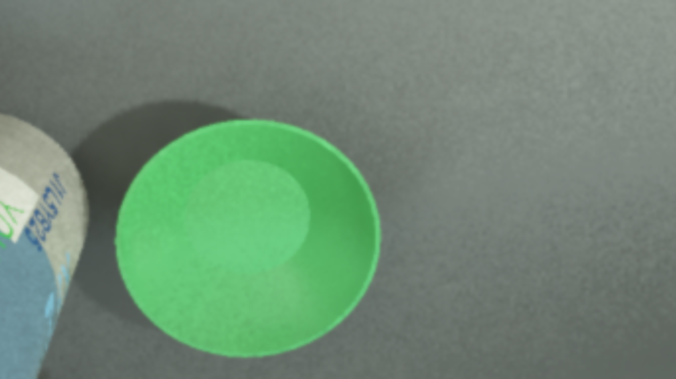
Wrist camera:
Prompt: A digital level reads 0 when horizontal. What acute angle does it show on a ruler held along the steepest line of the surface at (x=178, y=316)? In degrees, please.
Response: 49 deg

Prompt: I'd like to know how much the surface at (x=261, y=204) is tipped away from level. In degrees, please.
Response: 0 deg

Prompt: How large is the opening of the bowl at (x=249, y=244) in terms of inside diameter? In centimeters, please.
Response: 8 cm

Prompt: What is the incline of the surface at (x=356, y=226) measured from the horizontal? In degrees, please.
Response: 47 deg

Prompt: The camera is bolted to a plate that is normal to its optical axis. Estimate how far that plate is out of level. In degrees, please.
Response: 25 deg

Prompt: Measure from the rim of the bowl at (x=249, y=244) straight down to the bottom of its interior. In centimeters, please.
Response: 2 cm

